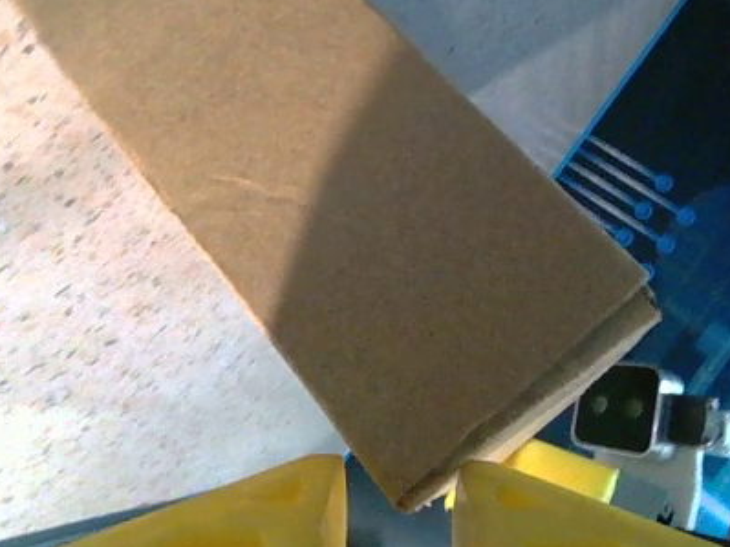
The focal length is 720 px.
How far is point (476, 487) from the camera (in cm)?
7.9
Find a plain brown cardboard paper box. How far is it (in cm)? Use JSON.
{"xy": [429, 280], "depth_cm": 9.7}
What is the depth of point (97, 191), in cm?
21.5
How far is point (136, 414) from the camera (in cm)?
31.5
